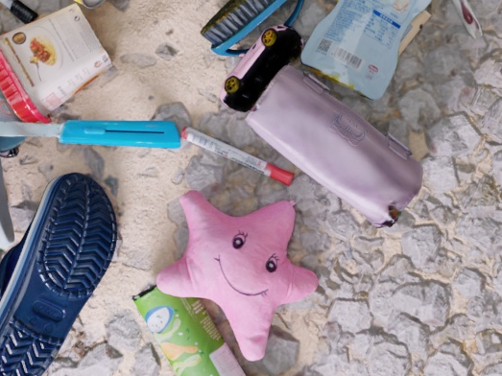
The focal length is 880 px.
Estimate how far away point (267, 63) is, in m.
1.022
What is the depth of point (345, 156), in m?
0.934
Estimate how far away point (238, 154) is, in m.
1.048
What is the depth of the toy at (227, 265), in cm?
101.6
